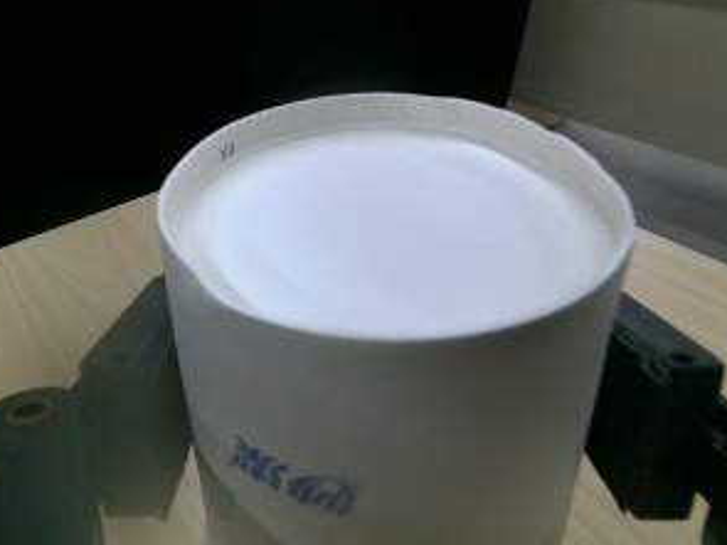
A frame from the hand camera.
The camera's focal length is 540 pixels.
What depth would a depth sensor at the camera report for the top cup near [385, 344], in inches? Roughly is fine. Digits only.
2
Looking at this photo, what's the depth of the spot at [600, 6], in inches? Roughly is fine. Digits only.
57
Depth estimate for the spot at [114, 260], please. In inches, please. Roughly is fine. Digits only.
16
Is the spot at [629, 474] at a shallower depth than the spot at [501, 341]? Reply YES or NO.
NO
how far is the top cup near [385, 344] from the spot at [533, 104] in real life
In inches, please. Roughly is fine. Digits only.
72
From the spot at [600, 6], how far is the spot at [114, 260], in inches? Roughly is fine. Digits only.
59
Which of the spot at [533, 104] or the spot at [691, 353] is the shorter distance from the camera?
spot at [691, 353]
depth of the spot at [548, 149]
In inches, please. Roughly is fine. Digits only.
3
